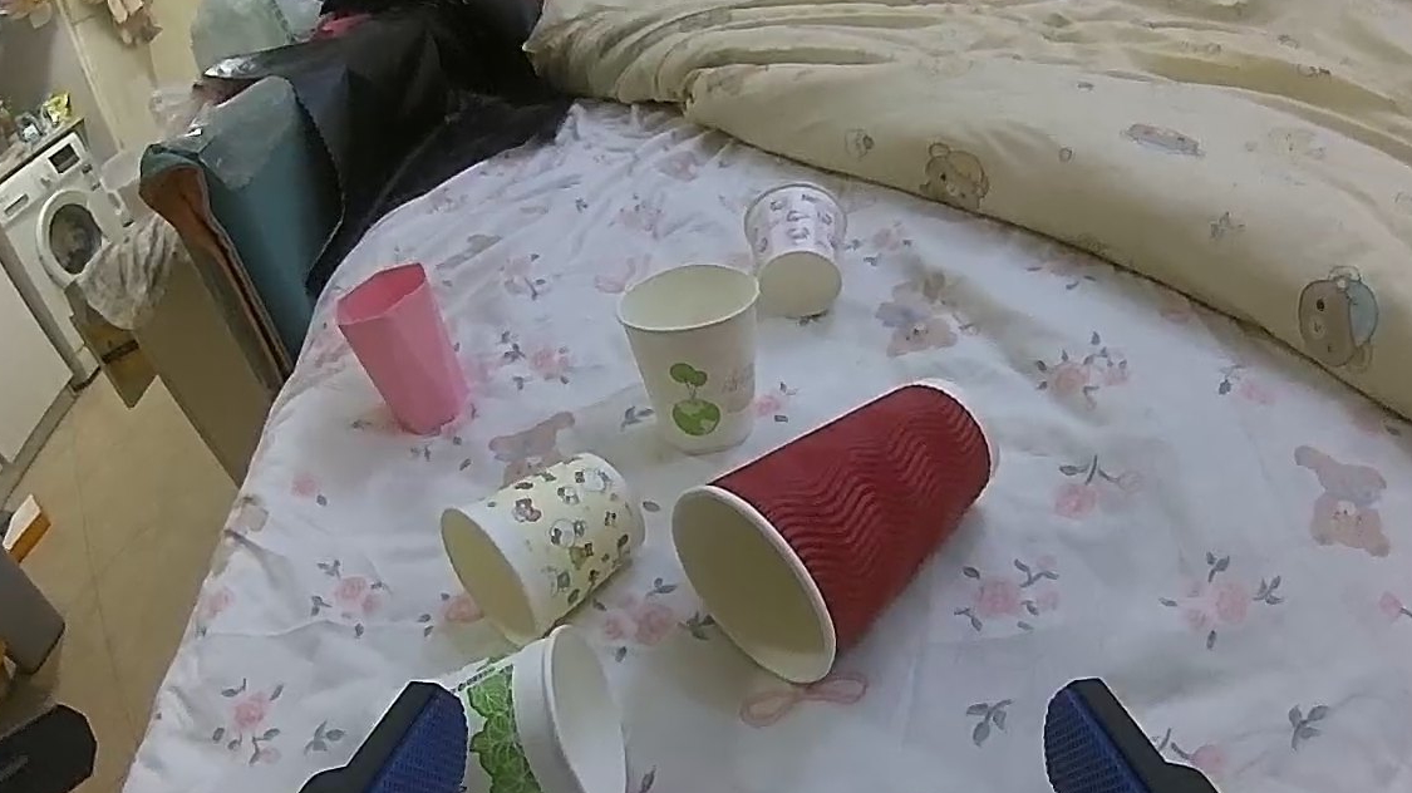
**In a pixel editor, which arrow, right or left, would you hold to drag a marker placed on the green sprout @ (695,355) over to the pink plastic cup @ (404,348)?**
left

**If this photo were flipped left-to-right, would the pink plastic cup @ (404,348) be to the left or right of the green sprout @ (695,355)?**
right

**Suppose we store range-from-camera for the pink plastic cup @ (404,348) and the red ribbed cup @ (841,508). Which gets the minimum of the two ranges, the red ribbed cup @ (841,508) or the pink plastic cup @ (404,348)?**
the red ribbed cup

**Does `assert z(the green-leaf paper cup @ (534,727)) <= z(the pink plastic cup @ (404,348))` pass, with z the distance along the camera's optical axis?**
yes

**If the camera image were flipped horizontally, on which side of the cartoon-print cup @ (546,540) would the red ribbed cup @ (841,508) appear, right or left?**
left

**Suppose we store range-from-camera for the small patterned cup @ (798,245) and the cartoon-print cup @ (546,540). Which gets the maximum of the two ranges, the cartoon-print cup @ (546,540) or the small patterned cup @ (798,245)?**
the small patterned cup

